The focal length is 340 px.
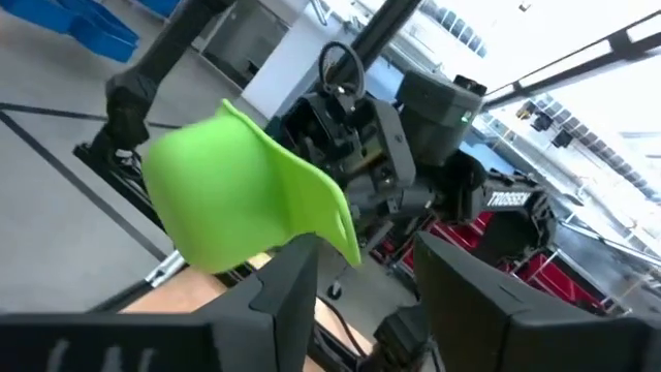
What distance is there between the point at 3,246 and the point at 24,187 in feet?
1.34

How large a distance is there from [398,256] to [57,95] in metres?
3.58

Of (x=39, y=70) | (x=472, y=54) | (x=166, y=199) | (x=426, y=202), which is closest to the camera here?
(x=166, y=199)

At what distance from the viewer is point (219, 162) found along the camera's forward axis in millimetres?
144

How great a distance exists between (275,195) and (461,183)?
0.688 ft

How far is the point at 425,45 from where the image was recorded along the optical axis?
396.0cm

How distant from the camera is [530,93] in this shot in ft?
8.56

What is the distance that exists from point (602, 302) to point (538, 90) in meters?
3.25

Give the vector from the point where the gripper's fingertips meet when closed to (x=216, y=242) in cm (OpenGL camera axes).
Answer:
(-6.1, -0.5, -3.7)

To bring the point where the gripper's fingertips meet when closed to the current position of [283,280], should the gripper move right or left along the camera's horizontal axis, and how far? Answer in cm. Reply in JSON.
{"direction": "left", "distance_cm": 2.1}

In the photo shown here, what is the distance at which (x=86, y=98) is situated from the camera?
2652mm

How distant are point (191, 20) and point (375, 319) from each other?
2852 millimetres

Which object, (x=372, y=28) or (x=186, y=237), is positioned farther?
(x=372, y=28)

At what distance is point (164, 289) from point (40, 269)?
4.127ft

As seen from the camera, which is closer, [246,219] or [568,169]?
[246,219]

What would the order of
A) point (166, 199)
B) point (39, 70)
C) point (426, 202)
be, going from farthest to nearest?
point (39, 70)
point (426, 202)
point (166, 199)

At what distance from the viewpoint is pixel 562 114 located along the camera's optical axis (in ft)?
11.95

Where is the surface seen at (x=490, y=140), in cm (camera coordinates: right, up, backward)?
(213.7, 65.0, -448.9)

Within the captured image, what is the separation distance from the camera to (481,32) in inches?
131.50

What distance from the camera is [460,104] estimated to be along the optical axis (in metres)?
0.25

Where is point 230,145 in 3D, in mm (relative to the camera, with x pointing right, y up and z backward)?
(-44, 19, -147)

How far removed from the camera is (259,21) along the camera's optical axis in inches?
207.53

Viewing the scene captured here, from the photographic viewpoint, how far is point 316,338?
559 millimetres

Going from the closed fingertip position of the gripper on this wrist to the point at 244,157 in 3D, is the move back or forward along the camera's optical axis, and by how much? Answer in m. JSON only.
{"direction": "forward", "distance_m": 0.038}

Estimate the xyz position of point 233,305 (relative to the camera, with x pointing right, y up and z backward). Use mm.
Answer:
(-18, -21, -61)

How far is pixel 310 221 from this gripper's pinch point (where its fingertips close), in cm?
4.2
